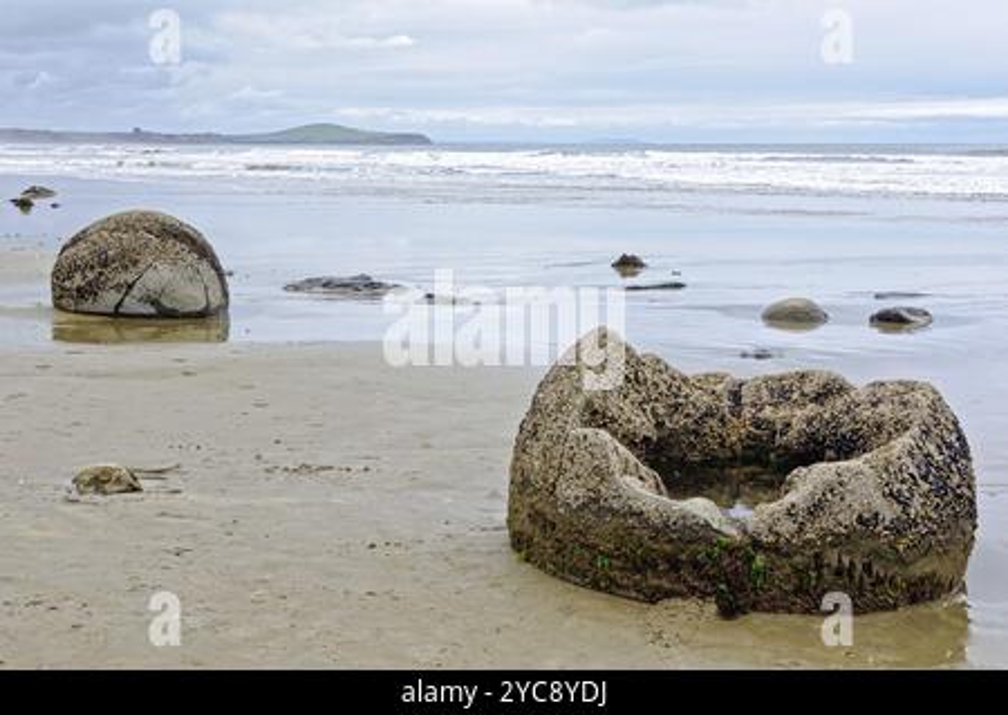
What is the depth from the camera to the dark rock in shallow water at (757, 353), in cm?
1117.6
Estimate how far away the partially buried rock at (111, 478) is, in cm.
663.7
